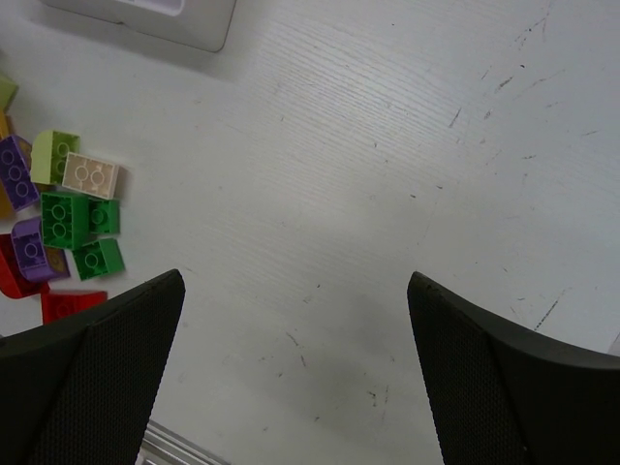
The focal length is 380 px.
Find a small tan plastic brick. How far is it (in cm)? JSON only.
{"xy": [91, 176], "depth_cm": 33.2}
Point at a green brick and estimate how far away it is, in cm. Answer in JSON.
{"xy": [98, 259], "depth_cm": 34.0}
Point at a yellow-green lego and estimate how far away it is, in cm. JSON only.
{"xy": [52, 145], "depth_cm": 32.6}
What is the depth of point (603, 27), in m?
0.278
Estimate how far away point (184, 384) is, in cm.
36.0
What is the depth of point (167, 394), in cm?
36.4
